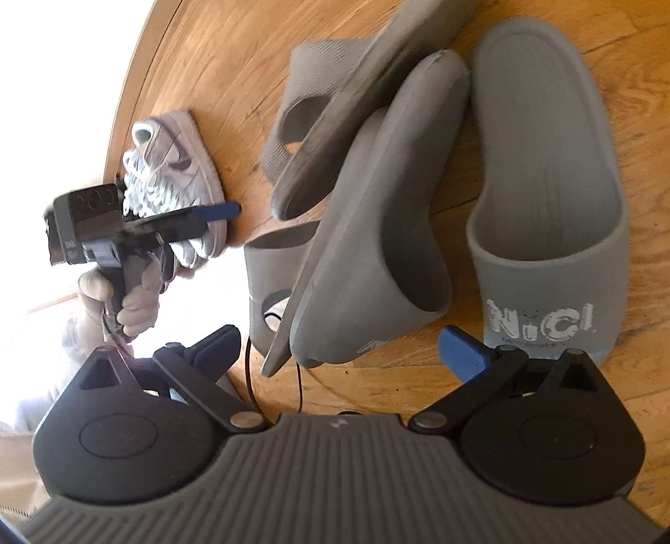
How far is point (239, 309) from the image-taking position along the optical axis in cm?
47.8

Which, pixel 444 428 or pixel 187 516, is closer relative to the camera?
pixel 187 516

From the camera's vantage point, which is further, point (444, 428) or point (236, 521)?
point (444, 428)

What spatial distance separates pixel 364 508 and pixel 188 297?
26.67 inches

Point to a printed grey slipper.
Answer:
[548,201]

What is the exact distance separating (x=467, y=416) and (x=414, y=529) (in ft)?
0.10

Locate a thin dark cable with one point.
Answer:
[248,376]

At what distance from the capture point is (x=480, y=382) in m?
0.07

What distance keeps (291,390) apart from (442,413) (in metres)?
0.43

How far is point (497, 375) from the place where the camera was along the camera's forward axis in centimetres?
7.6

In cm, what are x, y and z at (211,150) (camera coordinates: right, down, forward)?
(-20.4, -20.5, 43.1)

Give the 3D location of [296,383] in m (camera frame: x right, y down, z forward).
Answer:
(-0.065, 0.151, 0.439)

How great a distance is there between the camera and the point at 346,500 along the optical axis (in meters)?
0.04

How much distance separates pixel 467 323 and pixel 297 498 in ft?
0.75

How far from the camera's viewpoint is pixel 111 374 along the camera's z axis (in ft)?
0.24

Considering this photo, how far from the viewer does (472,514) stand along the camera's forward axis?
0.04 m

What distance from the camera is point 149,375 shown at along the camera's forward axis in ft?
0.26

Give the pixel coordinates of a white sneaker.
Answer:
(176,175)

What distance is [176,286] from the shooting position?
2.190ft
